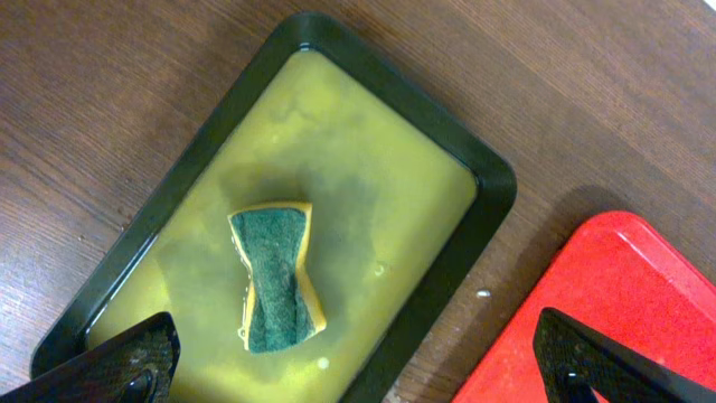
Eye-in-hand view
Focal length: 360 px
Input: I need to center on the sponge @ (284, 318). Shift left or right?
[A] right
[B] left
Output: [B] left
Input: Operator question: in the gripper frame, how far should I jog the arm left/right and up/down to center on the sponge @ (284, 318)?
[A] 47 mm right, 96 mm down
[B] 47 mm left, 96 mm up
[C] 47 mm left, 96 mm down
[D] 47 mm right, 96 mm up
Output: [C] 47 mm left, 96 mm down
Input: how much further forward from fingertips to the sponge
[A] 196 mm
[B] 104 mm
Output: [B] 104 mm
